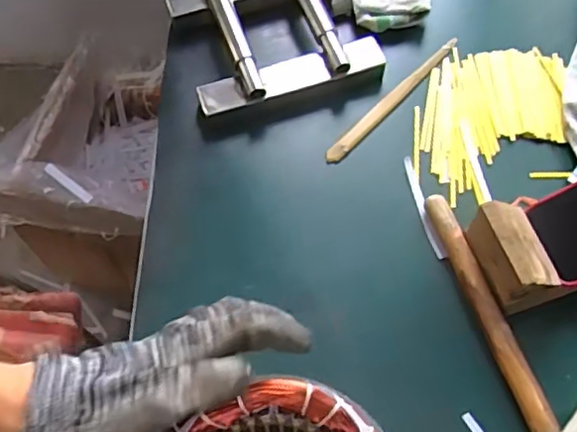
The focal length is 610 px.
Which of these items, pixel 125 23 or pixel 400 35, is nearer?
pixel 400 35

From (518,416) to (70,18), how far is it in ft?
4.538

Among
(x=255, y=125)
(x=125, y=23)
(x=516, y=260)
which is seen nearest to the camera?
(x=516, y=260)

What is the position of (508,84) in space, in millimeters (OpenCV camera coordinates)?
(235, -141, 656)

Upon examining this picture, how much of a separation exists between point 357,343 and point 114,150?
0.864 metres

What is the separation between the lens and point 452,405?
50.2 cm

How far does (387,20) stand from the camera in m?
0.685

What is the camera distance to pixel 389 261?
55.8cm

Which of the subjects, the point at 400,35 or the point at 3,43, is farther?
the point at 3,43

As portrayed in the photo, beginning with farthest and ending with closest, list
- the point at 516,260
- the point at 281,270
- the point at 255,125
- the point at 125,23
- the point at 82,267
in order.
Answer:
1. the point at 125,23
2. the point at 82,267
3. the point at 255,125
4. the point at 281,270
5. the point at 516,260

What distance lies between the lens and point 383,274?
0.553 m

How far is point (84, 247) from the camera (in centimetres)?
111.6

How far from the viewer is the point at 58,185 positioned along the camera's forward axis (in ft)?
3.070

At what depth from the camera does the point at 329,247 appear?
0.566m

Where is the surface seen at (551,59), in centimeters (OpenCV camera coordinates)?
(28.7, -17.0, 66.7)

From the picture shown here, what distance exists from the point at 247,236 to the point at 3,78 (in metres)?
1.230

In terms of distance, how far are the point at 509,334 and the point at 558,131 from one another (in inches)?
9.27

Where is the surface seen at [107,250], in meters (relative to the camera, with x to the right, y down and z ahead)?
(-0.330, 0.062, 1.117)

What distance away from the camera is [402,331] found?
1.741 ft

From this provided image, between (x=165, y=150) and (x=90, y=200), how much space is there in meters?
0.347

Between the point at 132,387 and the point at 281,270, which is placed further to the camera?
the point at 281,270

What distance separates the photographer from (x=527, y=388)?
49.1 cm

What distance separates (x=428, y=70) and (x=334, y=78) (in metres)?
0.106
